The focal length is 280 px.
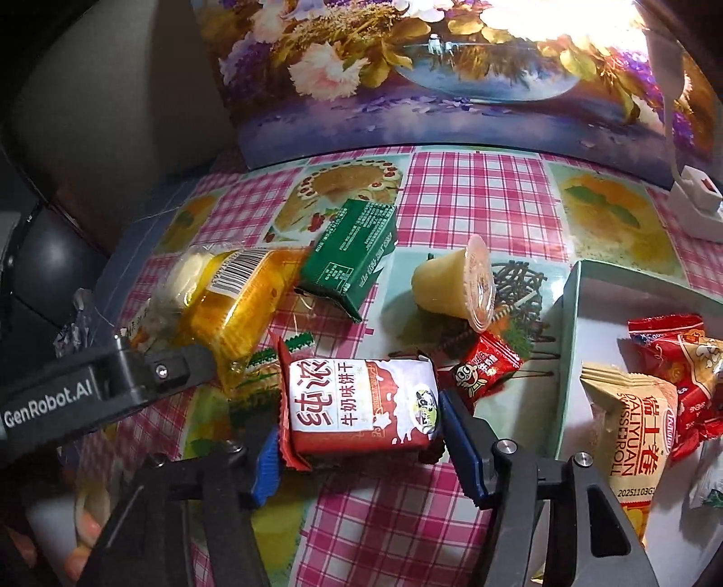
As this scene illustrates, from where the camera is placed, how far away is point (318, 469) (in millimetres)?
132

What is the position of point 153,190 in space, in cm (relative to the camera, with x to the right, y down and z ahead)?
(-56.5, -33.9, 52.0)

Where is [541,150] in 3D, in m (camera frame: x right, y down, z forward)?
(0.166, -0.159, 0.189)

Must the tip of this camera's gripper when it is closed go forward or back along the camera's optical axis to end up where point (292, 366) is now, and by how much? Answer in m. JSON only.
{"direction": "back", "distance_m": 0.027}

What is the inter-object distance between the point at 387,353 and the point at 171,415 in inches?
7.27

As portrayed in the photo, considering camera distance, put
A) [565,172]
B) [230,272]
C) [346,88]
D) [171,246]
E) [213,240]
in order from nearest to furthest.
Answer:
[230,272], [565,172], [346,88], [213,240], [171,246]

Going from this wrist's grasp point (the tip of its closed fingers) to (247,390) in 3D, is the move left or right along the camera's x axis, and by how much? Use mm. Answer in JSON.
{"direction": "left", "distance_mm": 68}

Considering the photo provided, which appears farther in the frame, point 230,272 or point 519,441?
point 230,272

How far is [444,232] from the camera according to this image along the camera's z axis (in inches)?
6.96

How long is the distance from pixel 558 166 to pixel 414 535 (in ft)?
0.97

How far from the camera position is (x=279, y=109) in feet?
0.79

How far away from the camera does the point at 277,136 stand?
272 mm

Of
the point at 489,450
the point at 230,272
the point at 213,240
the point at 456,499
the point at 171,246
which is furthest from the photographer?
the point at 171,246

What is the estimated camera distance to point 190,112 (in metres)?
0.35

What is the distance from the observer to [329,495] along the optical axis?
0.12 metres

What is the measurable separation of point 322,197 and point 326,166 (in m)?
0.06

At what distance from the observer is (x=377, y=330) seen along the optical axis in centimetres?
16.0

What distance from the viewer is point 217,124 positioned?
37.2 cm

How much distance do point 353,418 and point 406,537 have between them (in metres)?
0.07

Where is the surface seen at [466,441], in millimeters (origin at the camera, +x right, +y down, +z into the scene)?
(32, 39, 78)

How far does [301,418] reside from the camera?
91mm

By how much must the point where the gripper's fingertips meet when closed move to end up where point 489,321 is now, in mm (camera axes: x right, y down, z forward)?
(63, -35, 7)

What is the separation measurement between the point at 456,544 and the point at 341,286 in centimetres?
14.9

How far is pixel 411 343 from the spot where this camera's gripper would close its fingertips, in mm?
39

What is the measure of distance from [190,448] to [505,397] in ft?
0.69

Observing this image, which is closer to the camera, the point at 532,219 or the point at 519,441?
the point at 519,441
